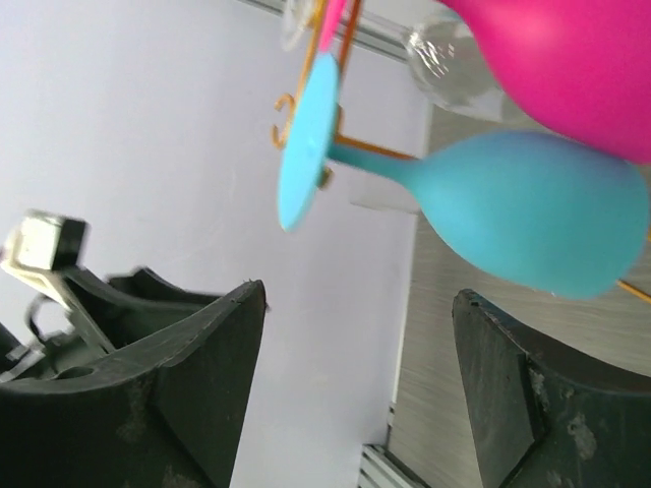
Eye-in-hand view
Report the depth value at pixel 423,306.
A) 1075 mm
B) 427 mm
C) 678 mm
C
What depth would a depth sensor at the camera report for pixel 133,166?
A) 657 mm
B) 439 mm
A
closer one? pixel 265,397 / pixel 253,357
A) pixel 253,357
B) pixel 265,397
A
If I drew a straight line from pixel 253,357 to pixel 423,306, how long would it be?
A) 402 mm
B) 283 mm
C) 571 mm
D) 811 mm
C
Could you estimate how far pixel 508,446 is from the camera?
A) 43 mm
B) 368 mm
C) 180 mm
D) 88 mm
D
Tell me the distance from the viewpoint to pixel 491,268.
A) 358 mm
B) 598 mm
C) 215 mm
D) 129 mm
C
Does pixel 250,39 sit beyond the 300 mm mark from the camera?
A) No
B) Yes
B
